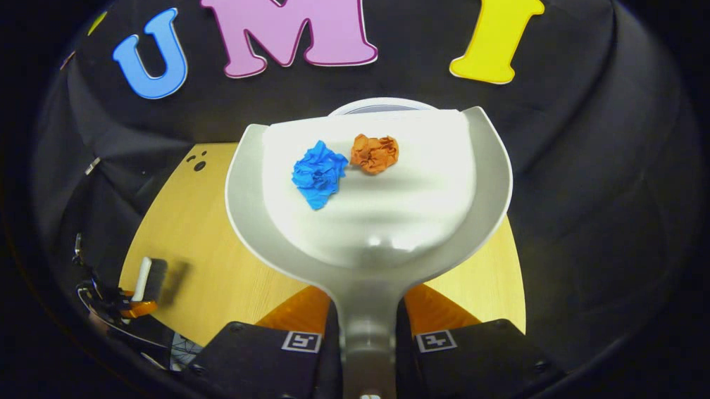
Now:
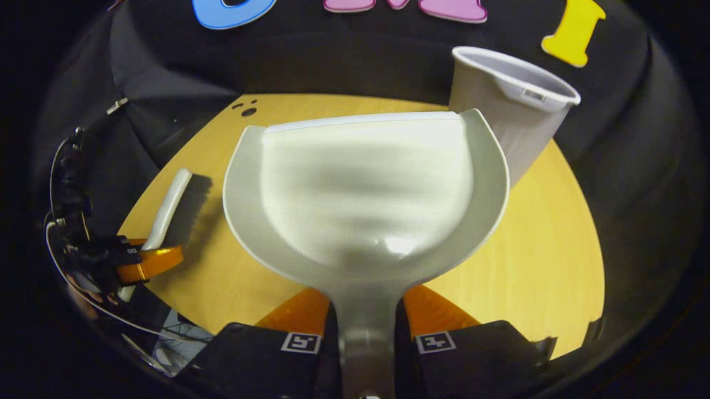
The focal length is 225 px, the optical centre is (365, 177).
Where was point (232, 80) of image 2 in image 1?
[182, 133]
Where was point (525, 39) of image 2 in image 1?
[430, 68]
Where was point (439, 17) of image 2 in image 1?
[329, 67]
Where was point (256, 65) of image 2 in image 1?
[194, 124]
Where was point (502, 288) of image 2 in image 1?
hidden
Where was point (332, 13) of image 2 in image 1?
[235, 79]
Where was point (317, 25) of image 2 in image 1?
[228, 89]
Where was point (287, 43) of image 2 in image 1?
[211, 106]
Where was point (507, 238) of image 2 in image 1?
hidden
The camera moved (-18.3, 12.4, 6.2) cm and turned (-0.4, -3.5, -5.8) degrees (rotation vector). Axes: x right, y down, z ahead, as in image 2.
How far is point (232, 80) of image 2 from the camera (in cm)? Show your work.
In image 1: (182, 133)
Lens distortion: too large to triangulate
Depth by eye ≈ 61.1 cm
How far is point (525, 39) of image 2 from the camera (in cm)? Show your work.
In image 1: (430, 68)
Lens distortion: too large to triangulate
Depth by eye ≈ 32.3 cm
